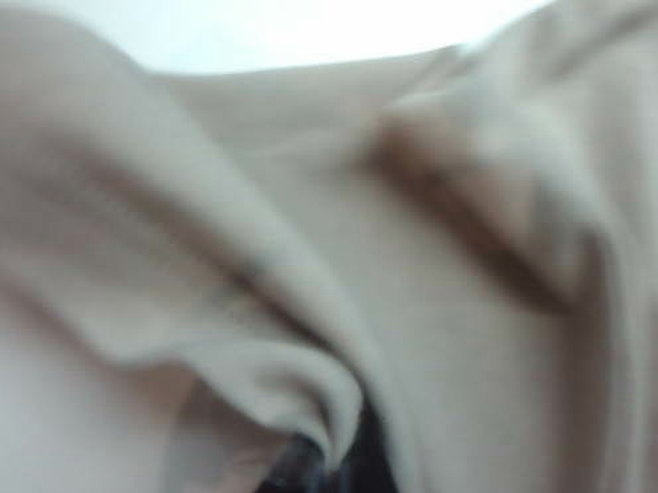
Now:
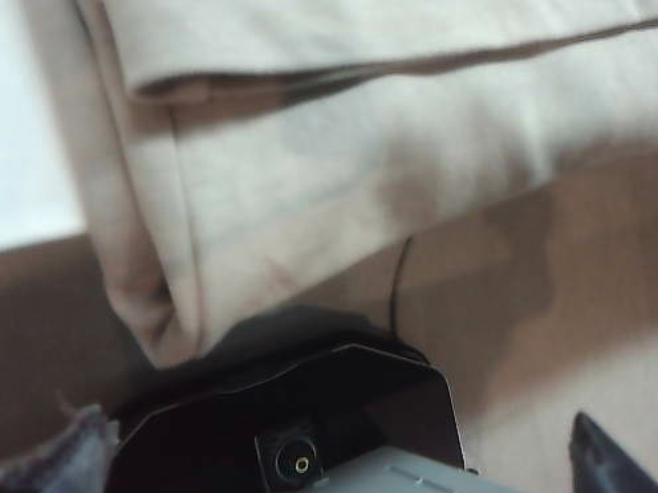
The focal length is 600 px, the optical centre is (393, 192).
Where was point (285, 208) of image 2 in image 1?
out of view
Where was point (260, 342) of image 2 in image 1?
out of view
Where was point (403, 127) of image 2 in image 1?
out of view
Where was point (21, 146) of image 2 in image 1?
out of view
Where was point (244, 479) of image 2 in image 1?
out of view
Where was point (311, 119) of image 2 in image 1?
out of view
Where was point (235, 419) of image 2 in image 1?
out of view
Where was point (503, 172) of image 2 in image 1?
out of view
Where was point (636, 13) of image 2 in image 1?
out of view
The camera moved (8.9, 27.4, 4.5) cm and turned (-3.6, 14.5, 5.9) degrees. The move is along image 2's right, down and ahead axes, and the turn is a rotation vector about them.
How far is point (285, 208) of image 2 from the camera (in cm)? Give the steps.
Same point in image 1: out of view, so can't triangulate
Depth by eye ≈ 13.7 cm
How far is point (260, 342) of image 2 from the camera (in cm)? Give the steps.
Same point in image 1: out of view, so can't triangulate
Depth by eye ≈ 84.7 cm
